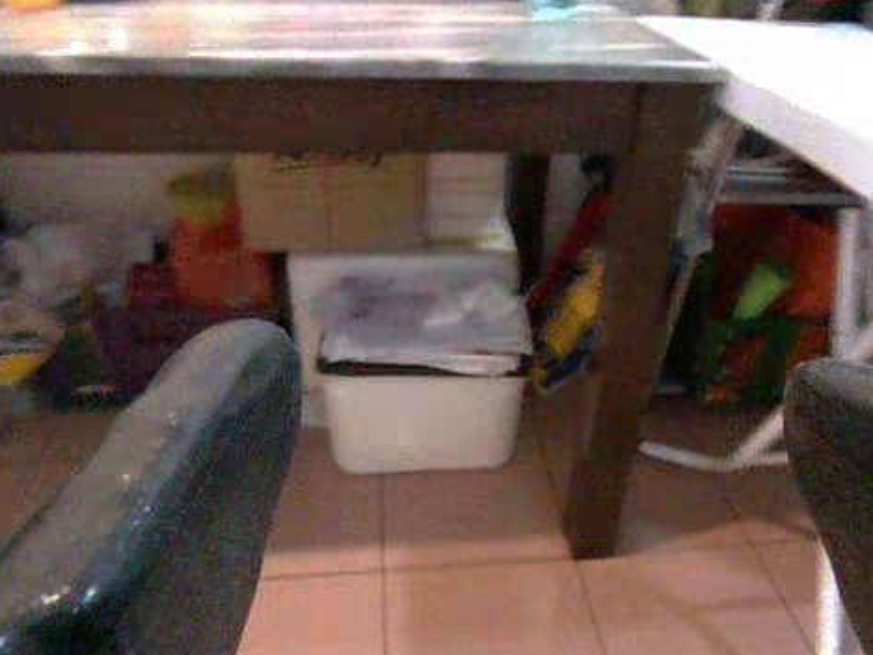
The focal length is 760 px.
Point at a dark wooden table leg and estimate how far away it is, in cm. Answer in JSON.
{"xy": [650, 175], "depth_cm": 79.5}
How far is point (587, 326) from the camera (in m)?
1.24
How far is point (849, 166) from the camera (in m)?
0.57
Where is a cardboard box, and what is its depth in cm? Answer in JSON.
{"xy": [311, 194], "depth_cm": 119.6}
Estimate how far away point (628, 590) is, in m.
1.05
